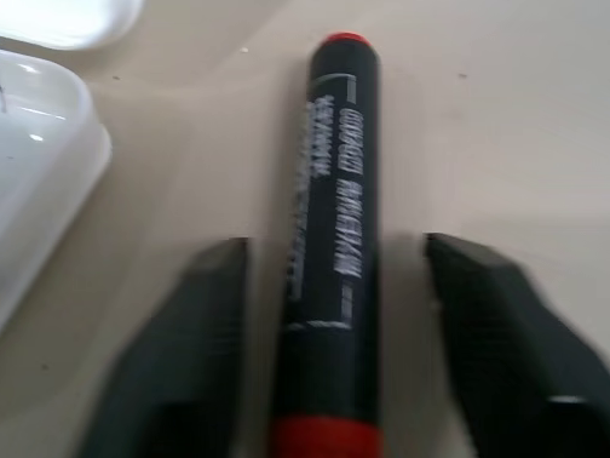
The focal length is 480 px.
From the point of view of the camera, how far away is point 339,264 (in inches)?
3.52

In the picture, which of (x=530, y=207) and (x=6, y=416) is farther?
(x=530, y=207)

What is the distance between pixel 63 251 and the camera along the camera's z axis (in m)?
0.099

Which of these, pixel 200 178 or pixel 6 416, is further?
pixel 200 178

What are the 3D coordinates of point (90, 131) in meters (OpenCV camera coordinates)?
(-0.047, -0.021, 0.103)

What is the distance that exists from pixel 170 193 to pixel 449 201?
65 millimetres

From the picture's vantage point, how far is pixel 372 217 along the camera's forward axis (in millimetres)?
98

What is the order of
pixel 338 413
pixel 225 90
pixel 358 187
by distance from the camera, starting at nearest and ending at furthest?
1. pixel 338 413
2. pixel 358 187
3. pixel 225 90

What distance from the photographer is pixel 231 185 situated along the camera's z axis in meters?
0.112

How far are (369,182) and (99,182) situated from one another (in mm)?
61

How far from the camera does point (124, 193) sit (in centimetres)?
10.8

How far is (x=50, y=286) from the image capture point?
3.70 inches

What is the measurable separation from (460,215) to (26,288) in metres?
0.093

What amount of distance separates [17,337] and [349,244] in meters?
0.065

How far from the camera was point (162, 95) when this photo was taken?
124 mm

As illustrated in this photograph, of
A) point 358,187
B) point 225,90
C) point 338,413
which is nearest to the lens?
point 338,413

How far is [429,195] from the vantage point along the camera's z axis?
0.371 ft

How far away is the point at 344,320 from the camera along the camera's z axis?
0.085m

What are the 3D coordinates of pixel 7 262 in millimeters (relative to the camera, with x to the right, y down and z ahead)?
(-54, 6, 85)

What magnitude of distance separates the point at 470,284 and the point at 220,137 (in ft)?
0.230

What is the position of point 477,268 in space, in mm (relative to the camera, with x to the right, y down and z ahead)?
(29, 7, 79)

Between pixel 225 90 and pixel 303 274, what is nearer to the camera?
pixel 303 274

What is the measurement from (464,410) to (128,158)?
9.0cm
